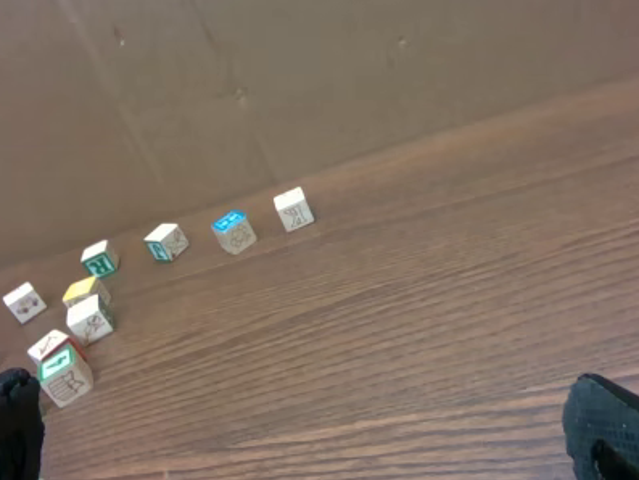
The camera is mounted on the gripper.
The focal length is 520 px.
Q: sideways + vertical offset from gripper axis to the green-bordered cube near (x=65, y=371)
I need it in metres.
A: Aligning the claw with the green-bordered cube near (x=65, y=371) in the gripper's frame takes 0.199 metres to the left and 0.216 metres down.
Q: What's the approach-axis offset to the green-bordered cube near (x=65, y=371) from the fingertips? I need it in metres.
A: 0.245 metres or so.
